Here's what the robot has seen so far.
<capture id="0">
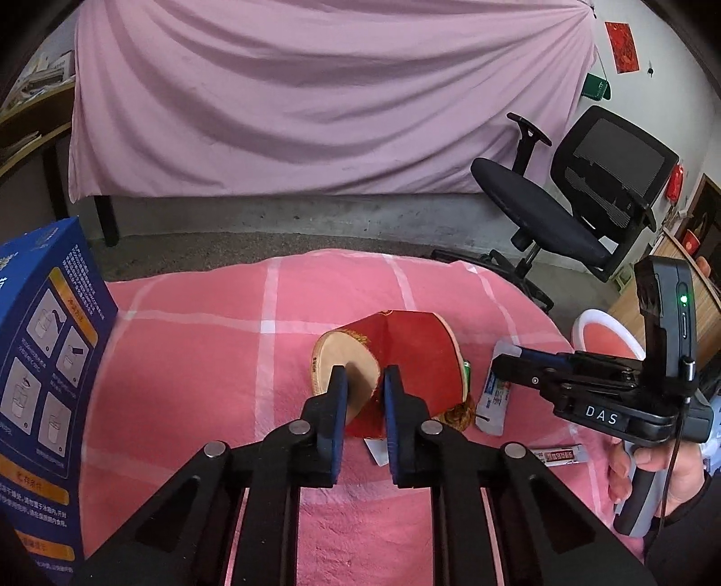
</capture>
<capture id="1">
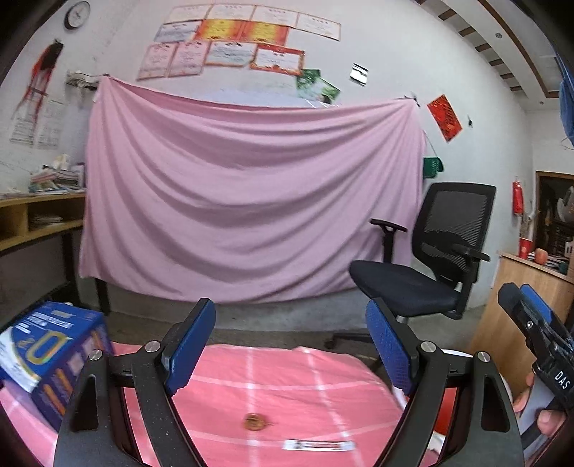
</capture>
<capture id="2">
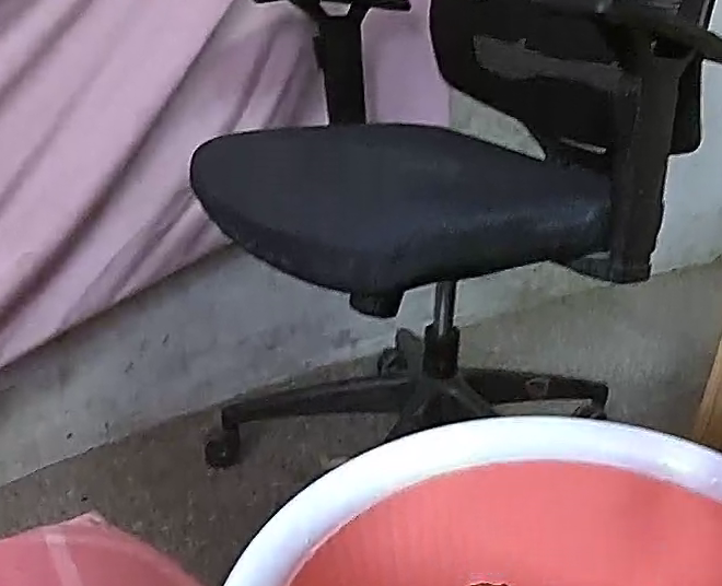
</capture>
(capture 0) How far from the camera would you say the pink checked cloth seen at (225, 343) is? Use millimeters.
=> Close to 144 millimeters.
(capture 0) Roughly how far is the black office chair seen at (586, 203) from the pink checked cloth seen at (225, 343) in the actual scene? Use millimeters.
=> Just about 1123 millimeters.
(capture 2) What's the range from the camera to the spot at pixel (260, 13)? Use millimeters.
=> Roughly 894 millimeters from the viewpoint.
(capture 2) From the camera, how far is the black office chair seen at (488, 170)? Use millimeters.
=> The depth is 698 millimeters.
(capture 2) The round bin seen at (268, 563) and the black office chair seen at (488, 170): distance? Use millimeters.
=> 540 millimeters or so.
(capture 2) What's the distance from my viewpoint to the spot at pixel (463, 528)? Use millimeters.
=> Roughly 299 millimeters from the viewpoint.
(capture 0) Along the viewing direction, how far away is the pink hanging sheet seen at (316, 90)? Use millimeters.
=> I'd say 603 millimeters.
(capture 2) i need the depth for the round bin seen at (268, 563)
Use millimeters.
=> 241 millimeters.
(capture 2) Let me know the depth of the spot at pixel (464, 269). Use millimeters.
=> The camera is 535 millimeters from the spot at pixel (464, 269).
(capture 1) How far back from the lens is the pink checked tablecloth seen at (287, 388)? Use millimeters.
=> 260 millimeters or so.
